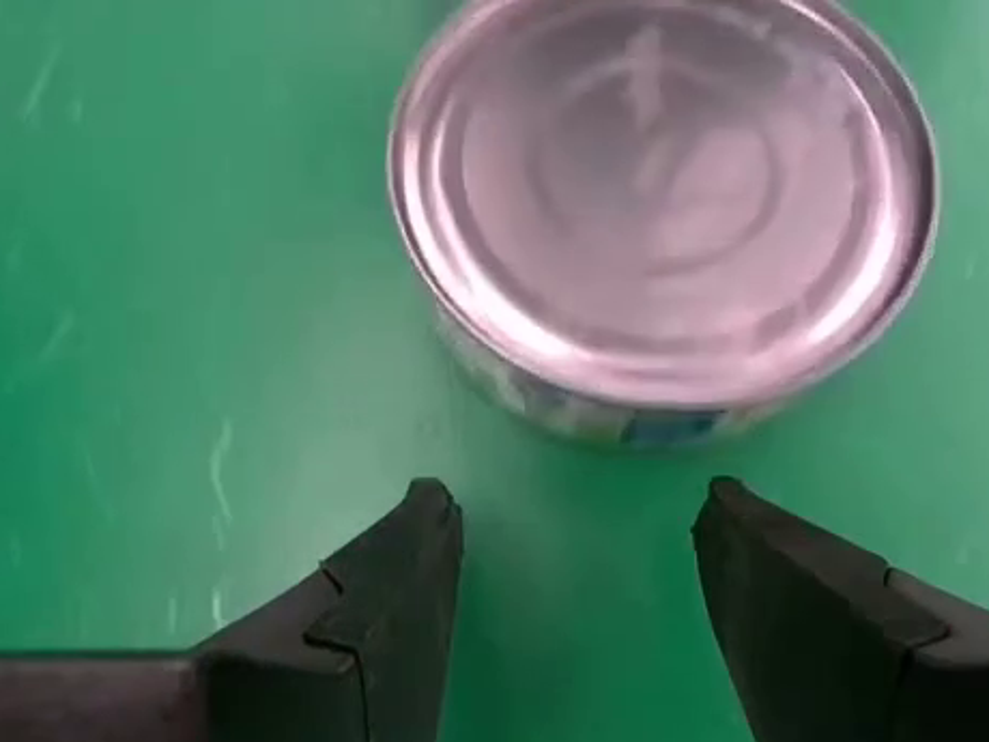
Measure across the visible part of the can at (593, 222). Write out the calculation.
Real span ≈ 7.2 cm
Edge pixels: (398, 222), (936, 222)
Apparent span = 936 − 398 = 538 px
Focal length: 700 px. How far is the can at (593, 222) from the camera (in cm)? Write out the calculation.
Depth = focal length × real span ÷ apparent span = 700 × 7.2 ÷ 538 = 9.4 cm
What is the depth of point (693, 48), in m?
0.098
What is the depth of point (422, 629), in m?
0.079
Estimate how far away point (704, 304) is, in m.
0.092
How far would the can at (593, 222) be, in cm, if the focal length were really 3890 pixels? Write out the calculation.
Depth = focal length × real span ÷ apparent span = 3890 × 7.2 ÷ 538 = 52.1 cm
